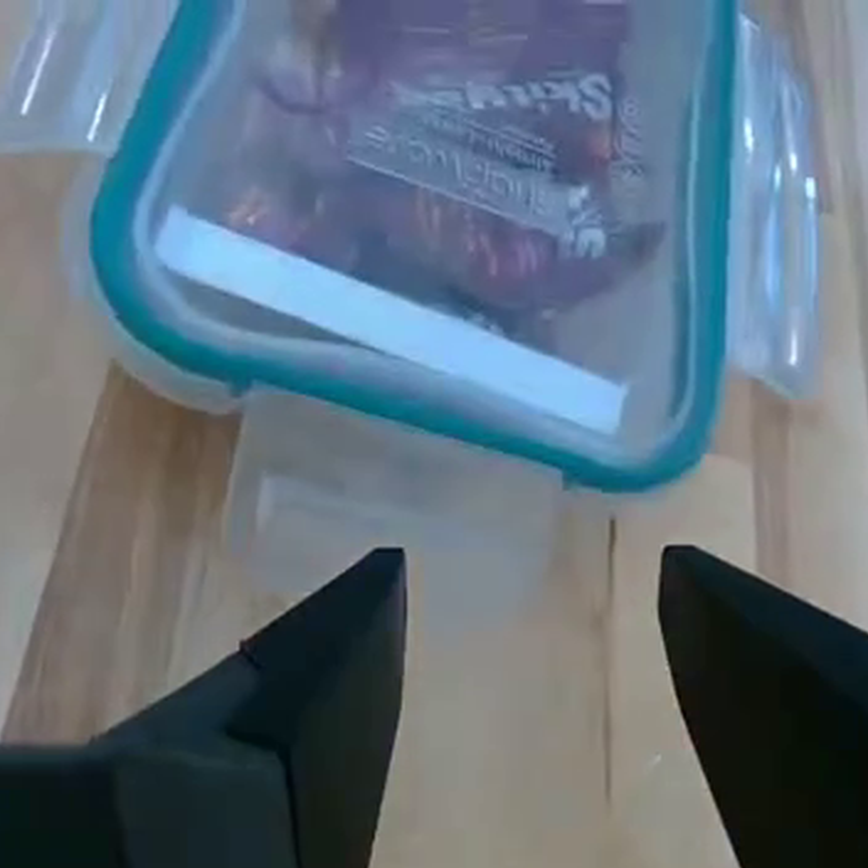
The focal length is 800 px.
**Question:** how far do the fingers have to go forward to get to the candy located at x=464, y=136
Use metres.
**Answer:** 0.156

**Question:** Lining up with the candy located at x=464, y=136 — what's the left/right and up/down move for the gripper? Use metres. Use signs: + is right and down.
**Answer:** (-0.012, -0.063)

